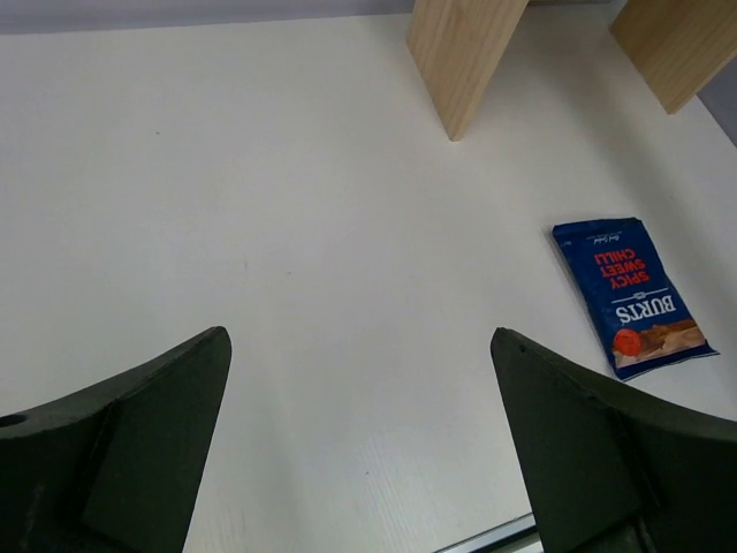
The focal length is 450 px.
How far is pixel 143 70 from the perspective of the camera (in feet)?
1.882

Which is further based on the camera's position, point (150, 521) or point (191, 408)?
point (191, 408)

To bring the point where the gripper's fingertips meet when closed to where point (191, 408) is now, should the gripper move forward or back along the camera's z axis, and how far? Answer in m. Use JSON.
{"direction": "back", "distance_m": 0.035}

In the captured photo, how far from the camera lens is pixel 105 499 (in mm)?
78

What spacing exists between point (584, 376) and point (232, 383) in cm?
38.3

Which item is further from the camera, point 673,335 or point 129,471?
point 673,335

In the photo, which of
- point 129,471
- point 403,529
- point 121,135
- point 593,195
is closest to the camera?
point 129,471

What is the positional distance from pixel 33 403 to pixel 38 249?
158 millimetres

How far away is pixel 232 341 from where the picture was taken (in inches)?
17.57

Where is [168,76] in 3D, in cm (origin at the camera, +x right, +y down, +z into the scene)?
(-26.1, -26.4, 57.6)

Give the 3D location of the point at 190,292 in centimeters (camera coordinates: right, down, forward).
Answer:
(-18.5, 1.2, 46.0)

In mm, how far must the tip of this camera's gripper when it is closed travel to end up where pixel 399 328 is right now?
333

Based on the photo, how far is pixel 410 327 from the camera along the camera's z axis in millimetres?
482

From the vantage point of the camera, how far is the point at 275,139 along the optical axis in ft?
1.837

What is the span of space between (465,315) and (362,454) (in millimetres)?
186

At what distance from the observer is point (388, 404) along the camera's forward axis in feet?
1.457

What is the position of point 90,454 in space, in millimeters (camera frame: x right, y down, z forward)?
(-46, 29, 73)

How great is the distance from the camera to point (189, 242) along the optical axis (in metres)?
0.483

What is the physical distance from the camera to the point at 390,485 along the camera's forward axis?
41.4 cm

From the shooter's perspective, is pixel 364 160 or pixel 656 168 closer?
pixel 364 160

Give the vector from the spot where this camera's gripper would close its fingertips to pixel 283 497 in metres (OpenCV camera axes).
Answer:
(-0.075, 0.173, 0.246)

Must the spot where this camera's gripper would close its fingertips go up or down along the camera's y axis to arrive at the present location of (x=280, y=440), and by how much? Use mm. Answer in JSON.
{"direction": "down", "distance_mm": 129}

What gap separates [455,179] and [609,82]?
1.186ft

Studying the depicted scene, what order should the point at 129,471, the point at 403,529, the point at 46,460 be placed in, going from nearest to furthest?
1. the point at 46,460
2. the point at 129,471
3. the point at 403,529

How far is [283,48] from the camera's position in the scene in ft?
2.067

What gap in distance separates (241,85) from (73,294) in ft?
1.091

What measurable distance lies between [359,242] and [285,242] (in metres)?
0.085
